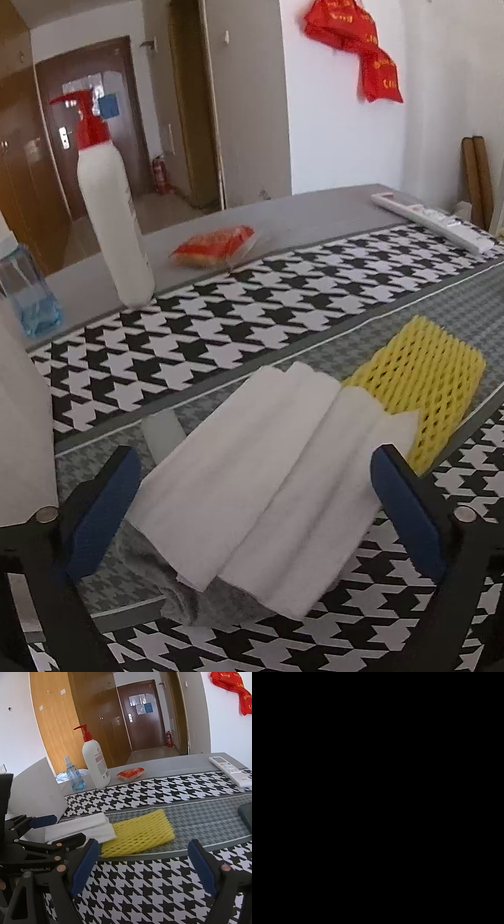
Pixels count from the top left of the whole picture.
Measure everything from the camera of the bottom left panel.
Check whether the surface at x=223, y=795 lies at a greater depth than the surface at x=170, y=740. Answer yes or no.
no
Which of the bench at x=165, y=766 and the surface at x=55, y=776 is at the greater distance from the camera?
The surface at x=55, y=776 is deeper.
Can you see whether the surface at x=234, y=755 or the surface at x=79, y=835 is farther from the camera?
The surface at x=234, y=755 is further away.
